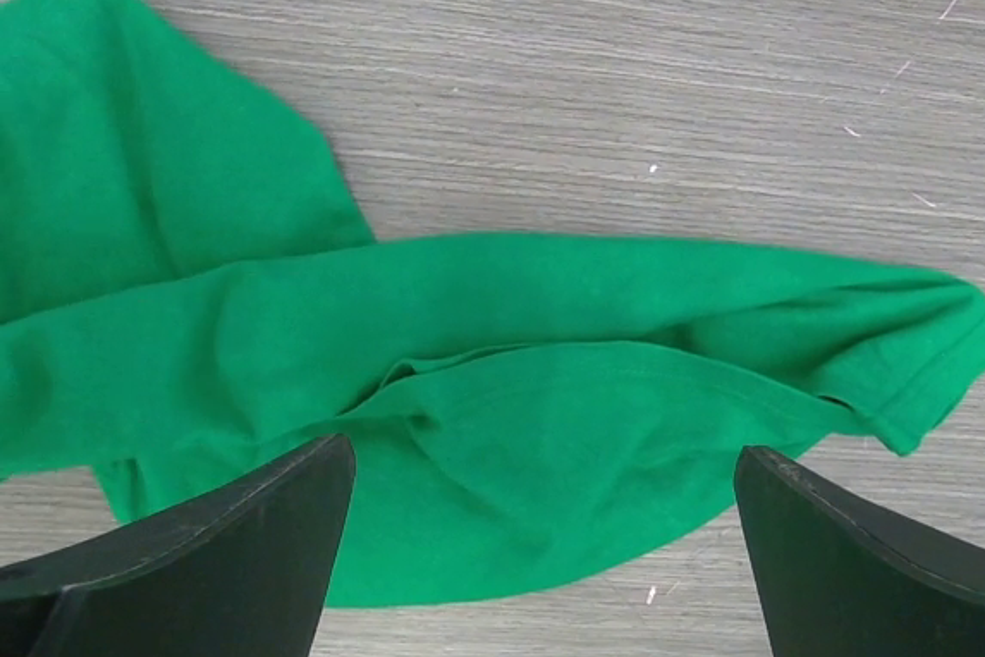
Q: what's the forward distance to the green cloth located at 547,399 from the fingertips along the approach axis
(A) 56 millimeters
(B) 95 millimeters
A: B
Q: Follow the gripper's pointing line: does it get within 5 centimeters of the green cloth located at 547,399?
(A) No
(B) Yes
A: A
